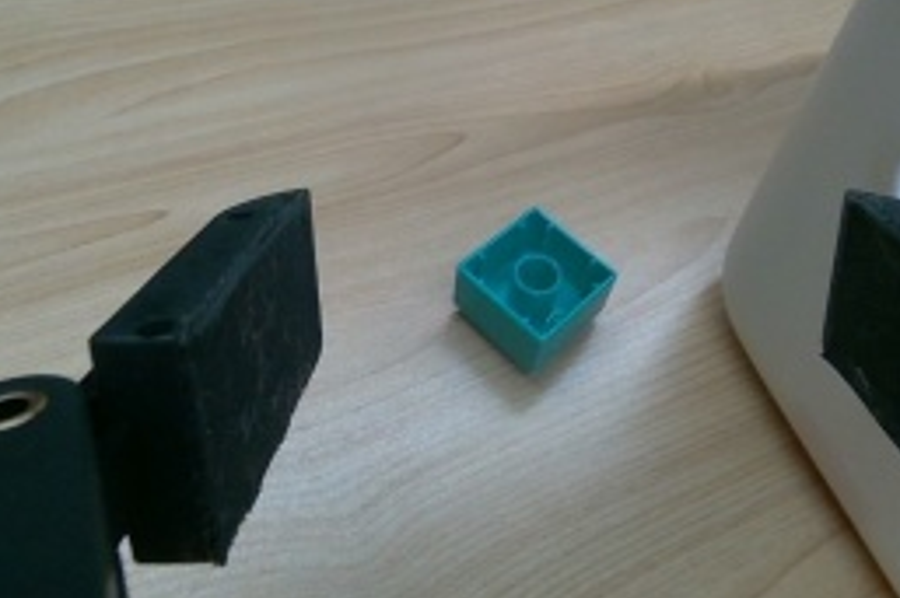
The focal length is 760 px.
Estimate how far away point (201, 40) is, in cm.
27.6
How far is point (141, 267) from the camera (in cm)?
21.6
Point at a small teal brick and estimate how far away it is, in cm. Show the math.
Position in the image: (537, 288)
Opposite edges: (483, 335), (577, 241)
Apparent size = √((577 − 483)² + (335 − 241)²) = 133 px
Physical size ≈ 3.7 cm
Depth = focal length × physical size ÷ apparent size = 760 × 3.7 ÷ 133 = 21.1 cm
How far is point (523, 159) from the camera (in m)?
0.260
